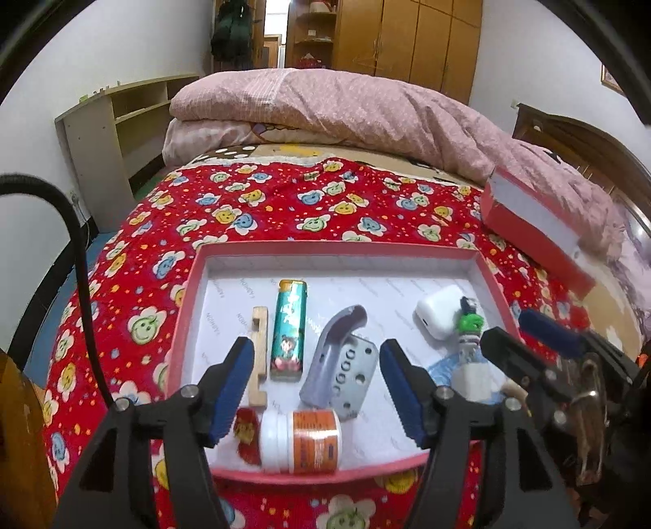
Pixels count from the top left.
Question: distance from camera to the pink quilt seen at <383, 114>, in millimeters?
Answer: That's 530 millimeters.

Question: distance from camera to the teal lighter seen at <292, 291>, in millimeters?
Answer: That's 202 millimeters.

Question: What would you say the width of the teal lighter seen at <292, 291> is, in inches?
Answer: About 0.9 inches across.

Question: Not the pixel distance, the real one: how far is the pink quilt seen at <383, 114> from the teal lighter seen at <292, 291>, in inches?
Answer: I get 22.8 inches.

